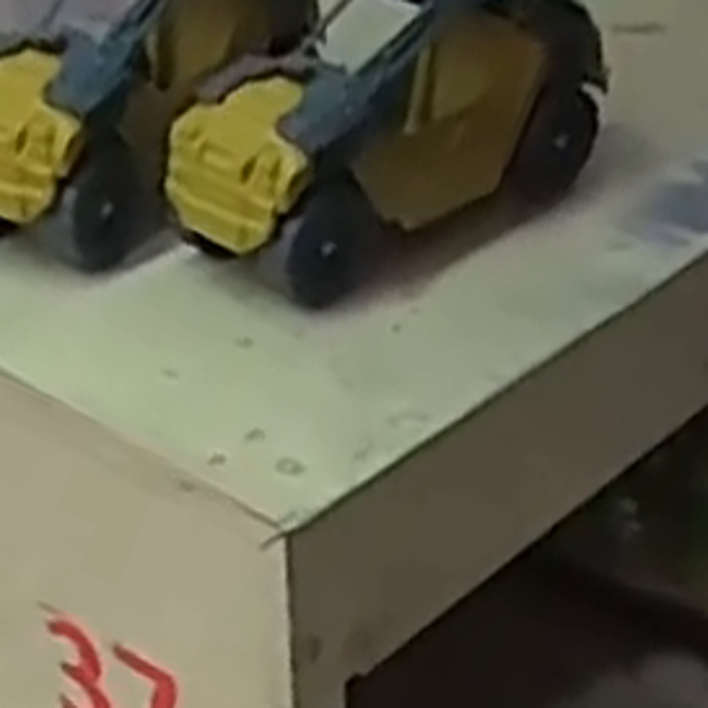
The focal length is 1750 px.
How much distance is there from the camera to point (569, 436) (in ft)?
1.852

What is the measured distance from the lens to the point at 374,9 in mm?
577

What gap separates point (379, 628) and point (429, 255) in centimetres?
13.0

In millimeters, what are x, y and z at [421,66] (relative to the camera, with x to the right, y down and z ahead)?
(22, -93, 581)

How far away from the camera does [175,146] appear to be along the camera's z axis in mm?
557

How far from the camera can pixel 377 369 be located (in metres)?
0.527

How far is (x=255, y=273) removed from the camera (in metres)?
0.550

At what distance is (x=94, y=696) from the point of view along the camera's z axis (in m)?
0.579

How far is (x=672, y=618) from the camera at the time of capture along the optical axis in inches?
31.58

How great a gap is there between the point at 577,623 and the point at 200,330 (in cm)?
31.1

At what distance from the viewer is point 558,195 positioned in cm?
61.8

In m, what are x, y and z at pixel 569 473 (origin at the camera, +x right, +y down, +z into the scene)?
(0.071, 0.039, 0.573)

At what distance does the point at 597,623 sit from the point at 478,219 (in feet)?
0.882

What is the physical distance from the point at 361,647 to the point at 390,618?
12 mm

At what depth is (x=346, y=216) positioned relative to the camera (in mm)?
551

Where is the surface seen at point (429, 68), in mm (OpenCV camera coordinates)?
(25, -93, 584)
